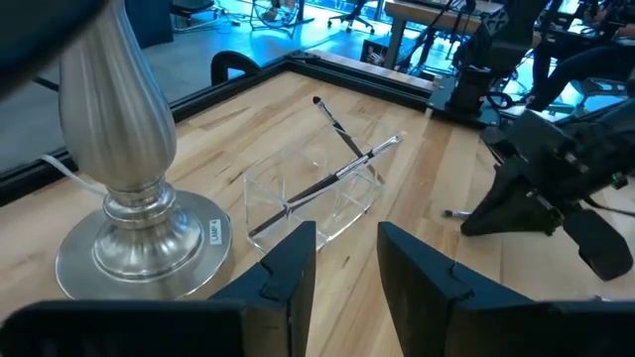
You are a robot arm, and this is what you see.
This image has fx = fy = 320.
1. what's the real distance pixel (514, 111) to pixel (471, 282)
About 65.3 cm, straight-line.
2. Please tell me whether pixel (201, 189) or pixel (514, 111) is farther from the camera.
Looks like pixel (514, 111).
3. which one is more distant pixel (356, 103) or pixel (528, 333)
I'd go with pixel (356, 103).
4. Is the camera more than 50 cm away from pixel (487, 133)? Write 1 for yes and 0 for no.
0
5. Checking: how far is pixel (323, 141) from my camera right now?
That's 47.5 cm.
6. the camera and pixel (471, 282) more than 4 cm apart? Write 1 for yes and 0 for no.
1
